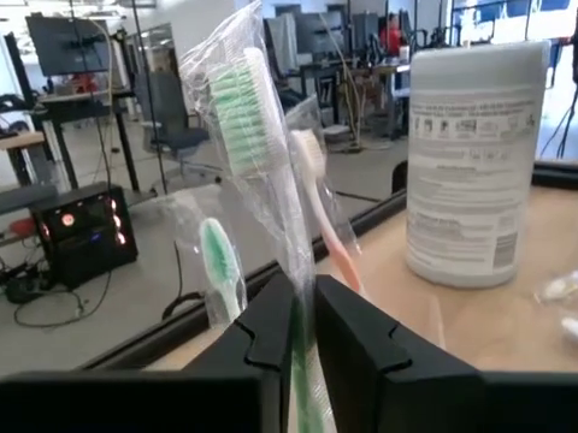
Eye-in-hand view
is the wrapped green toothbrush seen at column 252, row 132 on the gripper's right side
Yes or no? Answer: No
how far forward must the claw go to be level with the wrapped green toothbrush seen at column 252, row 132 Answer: Roughly 0.015 m ahead of the tips.
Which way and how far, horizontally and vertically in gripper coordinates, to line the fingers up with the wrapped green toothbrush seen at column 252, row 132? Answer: The gripper should go 0.014 m left and 0.041 m up.
